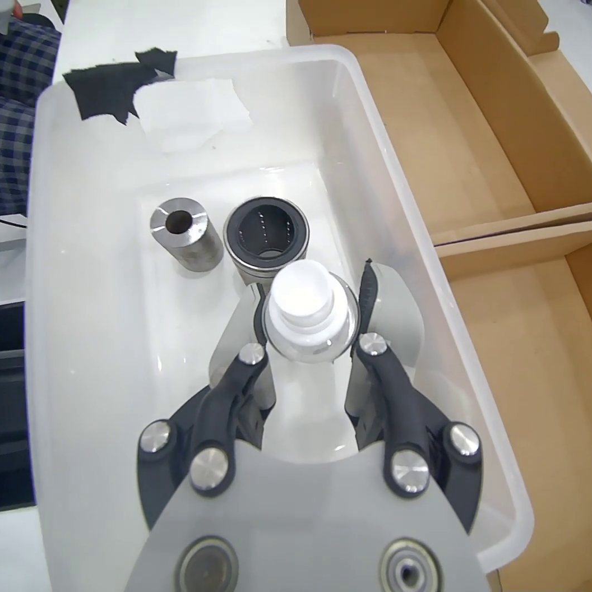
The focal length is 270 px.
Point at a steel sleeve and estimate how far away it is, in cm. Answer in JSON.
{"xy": [189, 235], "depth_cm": 17.5}
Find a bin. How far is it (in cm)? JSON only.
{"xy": [398, 184], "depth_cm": 14.8}
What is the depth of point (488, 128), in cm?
29.6
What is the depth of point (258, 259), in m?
0.16
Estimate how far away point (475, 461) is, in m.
0.06
